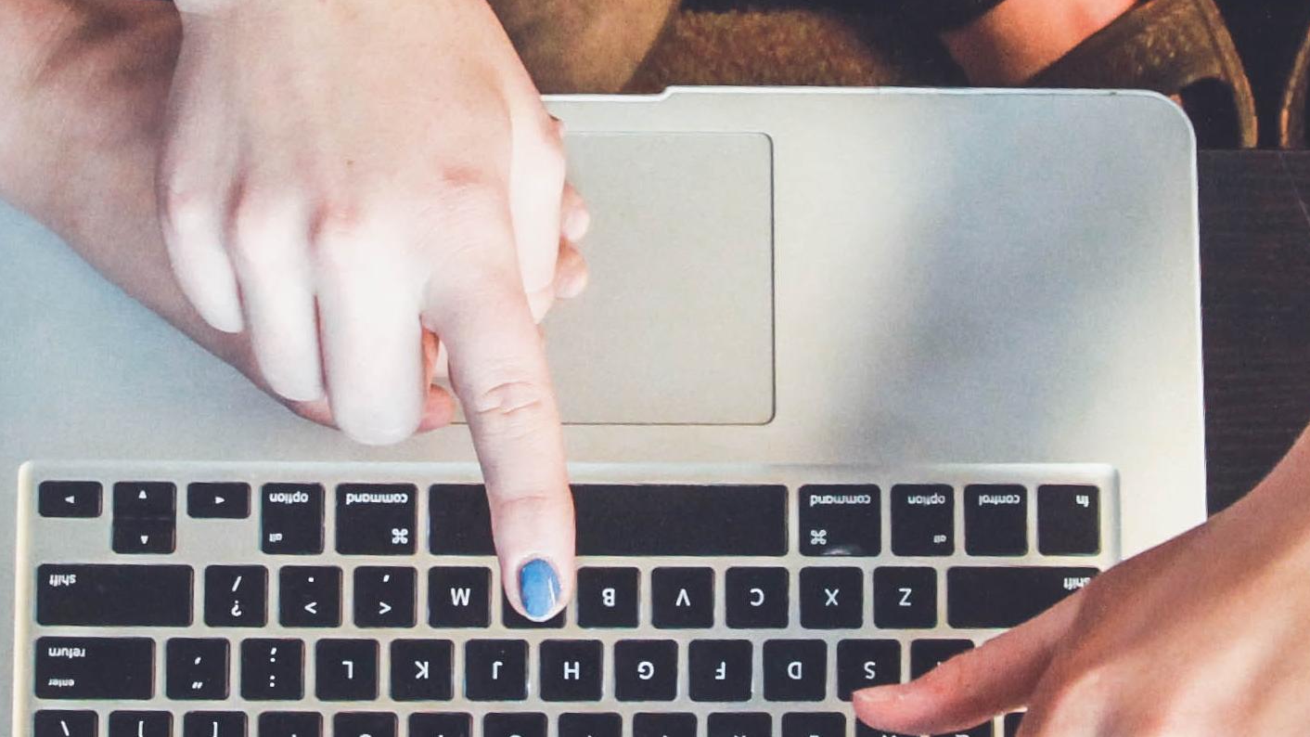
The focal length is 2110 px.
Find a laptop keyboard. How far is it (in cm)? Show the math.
Position in the image: (508, 725)
Endpoints: (32, 705), (1101, 560)
Apparent size = sqrt((1101 - 32)**2 + (705 - 560)**2) = 1079 px
Real size ~ 26.1 cm
Distance from the camera = focal length * real size / apparent size = 2110 * 26.1 / 1079 = 51.0 cm
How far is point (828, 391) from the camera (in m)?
0.52
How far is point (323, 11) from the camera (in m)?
0.48
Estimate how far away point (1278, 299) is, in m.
0.53
